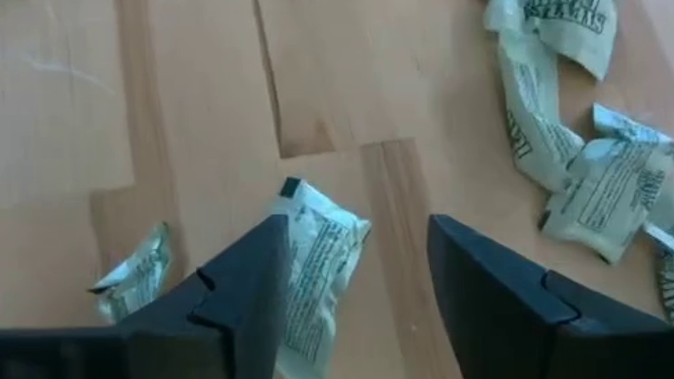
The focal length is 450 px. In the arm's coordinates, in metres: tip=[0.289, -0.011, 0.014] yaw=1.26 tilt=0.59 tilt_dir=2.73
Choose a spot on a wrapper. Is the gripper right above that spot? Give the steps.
Wrapper: at (311, 282)
Spot straight below the gripper: (357, 244)
Gap right in the picture ≈ -0.012 m
Gap up in the picture ≈ -0.010 m
Picture right, in the arm's axes = (cos(yaw), sin(yaw)) = (cos(1.26), sin(1.26)) = (0.306, 0.952)
Picture up, in the arm's axes = (-sin(yaw), cos(yaw)) = (-0.952, 0.306)
Move = gap right × picture right + gap up × picture up = -0.012 × (0.306, 0.952) + (-0.010) × (-0.952, 0.306) = (0.006, -0.014) m
Target = tip + move = (0.289, -0.011) + (0.006, -0.014) = (0.295, -0.025) m
Distance to move = √(0.006² + (-0.014)²) = 0.015 m
Lined up (within 0.02 m)? 0.015 < 0.02, so yes
